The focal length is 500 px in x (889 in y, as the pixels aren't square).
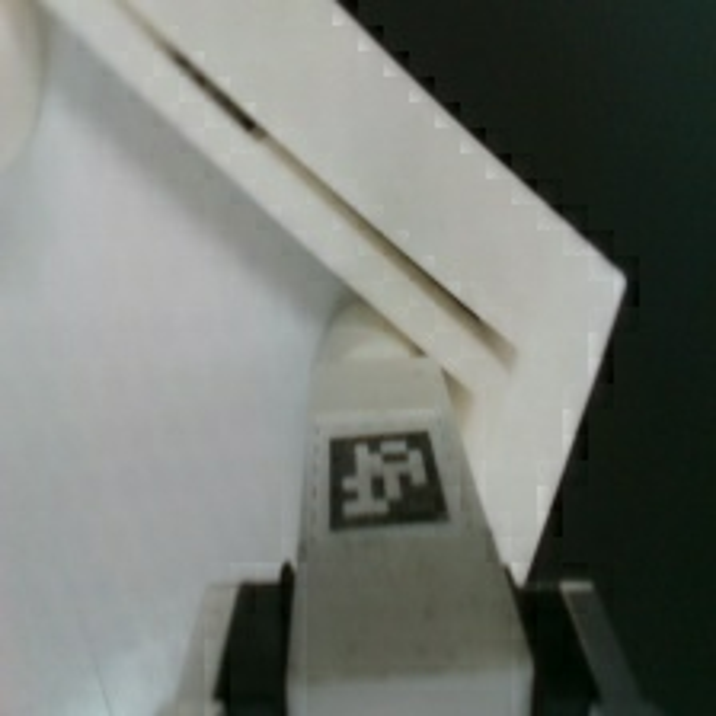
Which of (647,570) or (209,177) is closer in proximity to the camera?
(209,177)

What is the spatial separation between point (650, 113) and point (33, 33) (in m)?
0.169

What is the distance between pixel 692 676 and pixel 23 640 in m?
0.225

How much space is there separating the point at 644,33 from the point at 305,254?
0.335 feet

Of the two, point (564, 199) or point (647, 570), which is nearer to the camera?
point (564, 199)

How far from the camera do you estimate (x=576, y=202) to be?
15.0 centimetres

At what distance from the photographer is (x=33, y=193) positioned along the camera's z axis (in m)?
0.137

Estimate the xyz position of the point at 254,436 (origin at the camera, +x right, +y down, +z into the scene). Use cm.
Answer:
(-3.3, 1.4, 15.3)

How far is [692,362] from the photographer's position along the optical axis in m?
0.160

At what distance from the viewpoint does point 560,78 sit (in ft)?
0.471

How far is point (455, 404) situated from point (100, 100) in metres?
0.104

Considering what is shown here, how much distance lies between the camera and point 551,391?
13.0 centimetres

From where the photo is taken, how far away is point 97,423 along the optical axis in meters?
0.149

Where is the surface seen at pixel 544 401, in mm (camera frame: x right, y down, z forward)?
(47, 7, 130)

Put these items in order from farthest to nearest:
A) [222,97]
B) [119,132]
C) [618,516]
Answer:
[618,516] → [119,132] → [222,97]

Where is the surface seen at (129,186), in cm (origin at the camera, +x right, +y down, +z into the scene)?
(-6.4, -2.6, 13.9)

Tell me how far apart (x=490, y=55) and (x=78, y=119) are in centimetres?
11.2

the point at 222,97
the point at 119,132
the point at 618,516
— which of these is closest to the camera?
the point at 222,97

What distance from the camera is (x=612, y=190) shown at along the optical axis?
0.491 feet

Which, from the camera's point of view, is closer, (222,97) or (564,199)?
(222,97)

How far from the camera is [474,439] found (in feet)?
0.427

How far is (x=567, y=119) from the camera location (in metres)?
0.145

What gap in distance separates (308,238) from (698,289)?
4.82 inches
